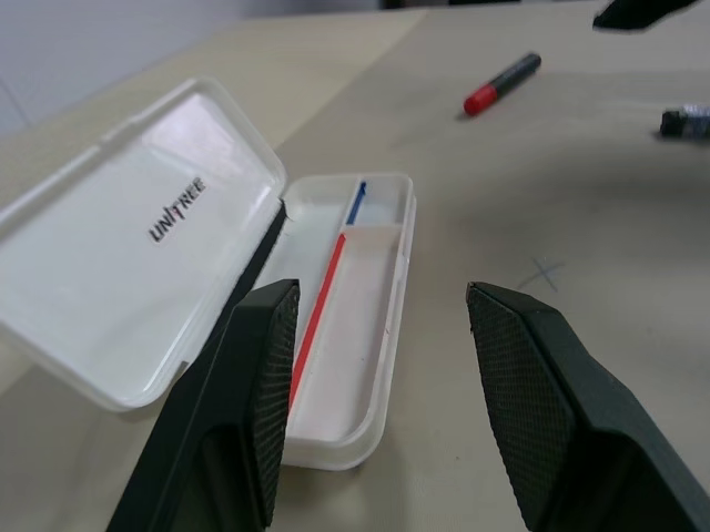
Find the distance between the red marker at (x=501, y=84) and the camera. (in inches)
16.2 in
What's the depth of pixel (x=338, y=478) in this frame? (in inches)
6.7 in
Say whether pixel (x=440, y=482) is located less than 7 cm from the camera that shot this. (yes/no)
no
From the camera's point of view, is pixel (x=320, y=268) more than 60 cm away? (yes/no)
no
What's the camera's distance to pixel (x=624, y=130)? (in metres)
0.336 m
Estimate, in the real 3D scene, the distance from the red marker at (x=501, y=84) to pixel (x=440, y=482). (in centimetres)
37.2 cm
